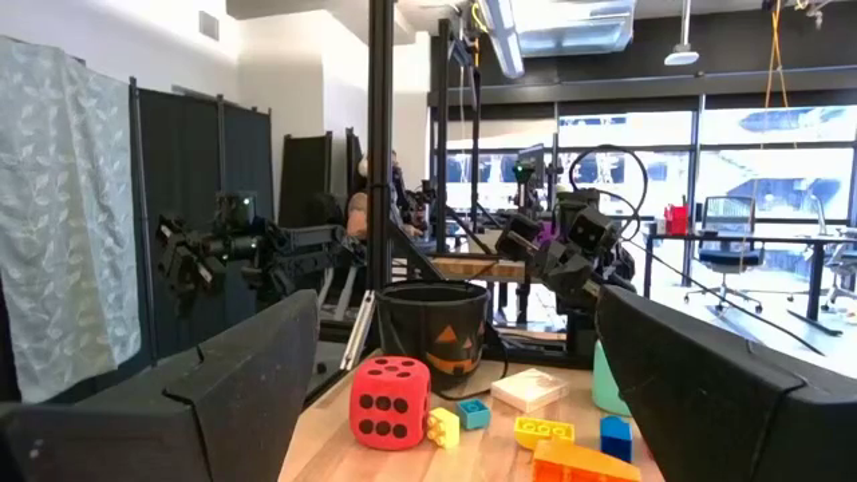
1. Taking the red block at (388, 414) as the reference point, is the orange block at (567, 462) to the right or to the left in the picture?
Right.
2. Which vertical direction in the frame moves the gripper toward the orange block at (567, 462)?
Down.
3. Does the yellow block at (445, 422) lie more than 24 cm away from the gripper's fingertips in a direct line? True or false?
True.
